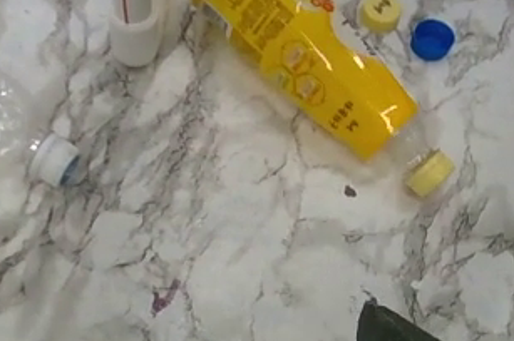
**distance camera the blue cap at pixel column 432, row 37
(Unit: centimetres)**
49.1 centimetres

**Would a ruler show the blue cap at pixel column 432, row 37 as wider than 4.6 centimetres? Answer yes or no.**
No

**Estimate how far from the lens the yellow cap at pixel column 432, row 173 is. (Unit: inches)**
16.7 inches

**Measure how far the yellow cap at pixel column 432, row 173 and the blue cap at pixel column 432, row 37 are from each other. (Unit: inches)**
5.1 inches

